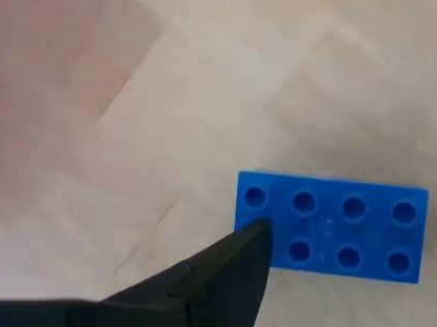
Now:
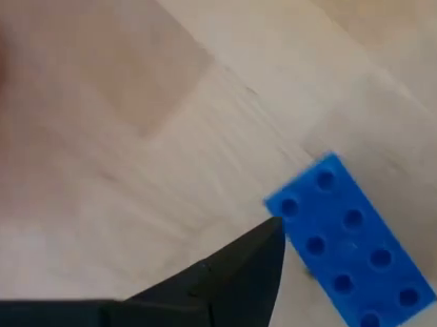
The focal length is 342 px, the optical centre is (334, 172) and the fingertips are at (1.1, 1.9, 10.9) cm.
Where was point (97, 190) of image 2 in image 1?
[54, 178]
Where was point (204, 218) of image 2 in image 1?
[170, 197]
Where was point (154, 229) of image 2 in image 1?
[118, 214]
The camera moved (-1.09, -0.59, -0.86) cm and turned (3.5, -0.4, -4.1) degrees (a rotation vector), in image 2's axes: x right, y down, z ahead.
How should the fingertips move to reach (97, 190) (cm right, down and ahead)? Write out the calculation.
Same point in image 1: (54, 178)
Lens distortion: small
Corrected for the turn = (54, 178) rotated by (-3.5, 0.4, 4.1) degrees = (57, 179)
Shift in x = 57 - 97 = -40 px
Pixels from centre = 57 - 334 = -277 px
Depth = (focal length × move right - pixels from centre × move ahead) / shift = (342 × (-1.09) - (-277) × (-0.86)) / (-40) = (-372.78 - 238.22) / (-40) = -611 / (-40) = 15.3 cm
Right of the camera = (x - centre x) × depth / focal length = (97 - 334) × 15.3 / 342 = -10.6 cm
Down from the camera = (y - centre y) × depth / focal length = (190 - 172) × 15.3 / 342 = 0.8 cm
From the fingertips = (right, down, depth) - fingertips = (-10.6, 0.8, 15.3) - (1.1, 1.9, 10.9) = (-11.7, -1.1, 4.4) cm
Would closing now pinch that exact spot? no
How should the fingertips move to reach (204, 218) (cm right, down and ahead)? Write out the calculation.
Same point in image 1: (170, 197)
Lens distortion: small
Corrected for the turn = (170, 197) rotated by (-3.5, 0.4, 4.1) degrees = (170, 206)
Shift in x = 170 - 204 = -34 px
Pixels from centre = 170 - 334 = -164 px
Depth = (focal length × move right - pixels from centre × move ahead) / shift = (342 × (-1.09) - (-164) × (-0.86)) / (-34) = (-372.78 - 141.04) / (-34) = -513.82 / (-34) = 15.1 cm
Right of the camera = (x - centre x) × depth / focal length = (204 - 334) × 15.1 / 342 = -5.7 cm
Down from the camera = (y - centre y) × depth / focal length = (218 - 172) × 15.1 / 342 = 2.0 cm
From the fingertips = (right, down, depth) - fingertips = (-5.7, 2.0, 15.1) - (1.1, 1.9, 10.9) = (-6.8, 0.1, 4.2) cm
Would closing now pinch that exact spot? no
